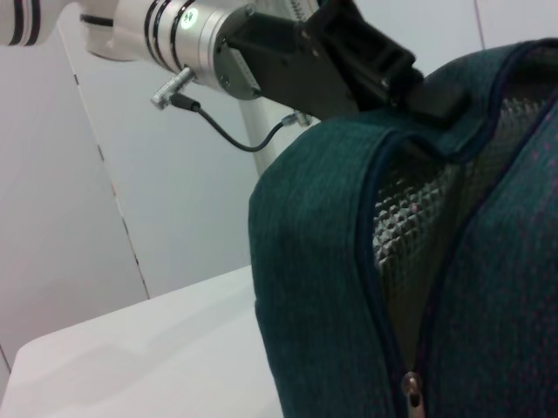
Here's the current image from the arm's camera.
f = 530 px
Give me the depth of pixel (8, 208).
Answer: 119.1 centimeters
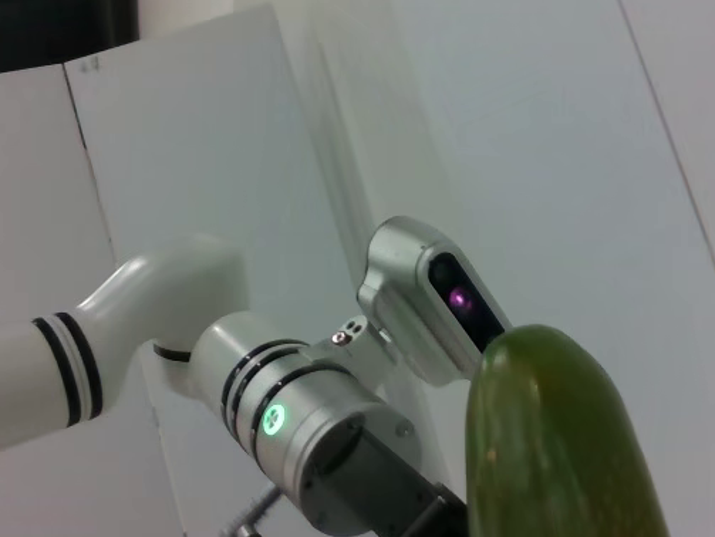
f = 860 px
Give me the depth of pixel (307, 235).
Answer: 118.4 centimeters
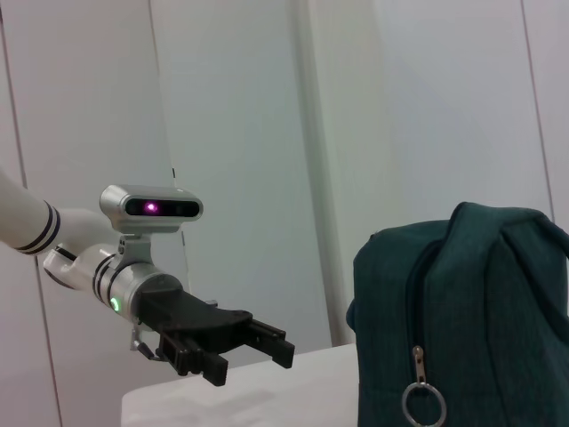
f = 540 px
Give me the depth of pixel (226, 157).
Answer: 128.1 centimeters
